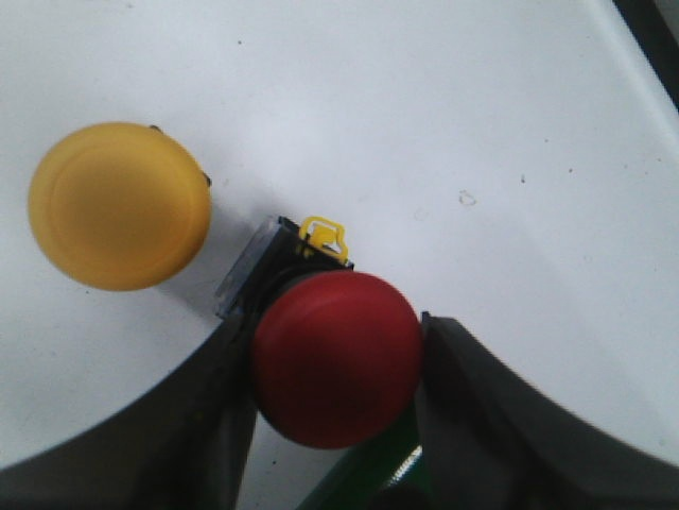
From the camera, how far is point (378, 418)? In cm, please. 11.2 cm
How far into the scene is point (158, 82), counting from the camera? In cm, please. 18.9 cm
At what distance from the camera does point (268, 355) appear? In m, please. 0.107 m
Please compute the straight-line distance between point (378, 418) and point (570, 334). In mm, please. 180 mm
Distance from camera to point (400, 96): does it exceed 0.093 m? Yes
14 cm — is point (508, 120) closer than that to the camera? No
